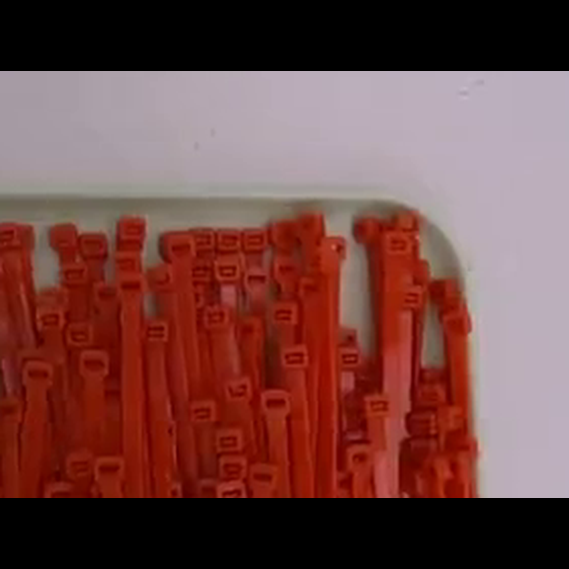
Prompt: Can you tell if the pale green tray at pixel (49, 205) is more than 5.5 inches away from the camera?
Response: yep

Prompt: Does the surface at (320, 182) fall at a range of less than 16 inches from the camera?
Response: yep

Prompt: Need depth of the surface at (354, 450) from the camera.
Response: approximately 10.3 inches

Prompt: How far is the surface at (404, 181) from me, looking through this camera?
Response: approximately 12.0 inches

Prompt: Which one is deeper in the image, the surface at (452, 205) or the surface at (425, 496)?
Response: the surface at (452, 205)

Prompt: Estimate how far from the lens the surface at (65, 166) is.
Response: approximately 10.8 inches

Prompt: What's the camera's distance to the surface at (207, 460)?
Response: approximately 10.1 inches

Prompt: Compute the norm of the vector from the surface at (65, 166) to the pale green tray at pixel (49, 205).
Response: approximately 0.7 inches

